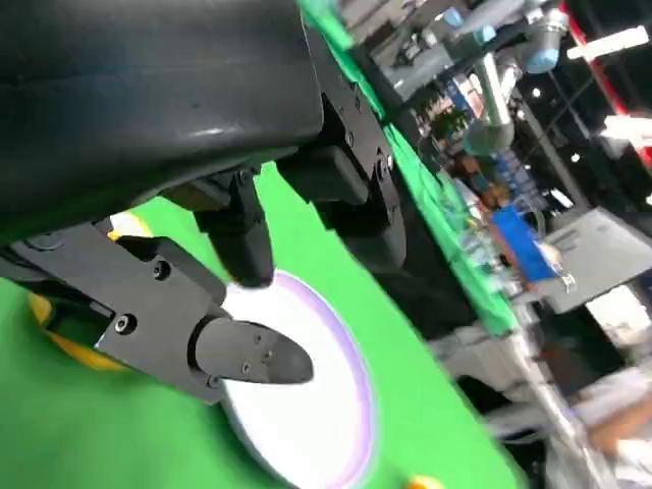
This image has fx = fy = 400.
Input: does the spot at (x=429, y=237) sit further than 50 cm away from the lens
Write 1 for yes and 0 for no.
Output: 1
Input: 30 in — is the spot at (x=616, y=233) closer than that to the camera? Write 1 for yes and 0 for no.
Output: 0
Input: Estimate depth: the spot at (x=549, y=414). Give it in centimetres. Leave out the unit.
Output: 119.9
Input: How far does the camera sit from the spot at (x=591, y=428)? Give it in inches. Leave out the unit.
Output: 53.2
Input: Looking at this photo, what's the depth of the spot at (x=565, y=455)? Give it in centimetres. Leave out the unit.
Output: 131.3
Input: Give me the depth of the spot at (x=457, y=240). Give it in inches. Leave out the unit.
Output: 44.4
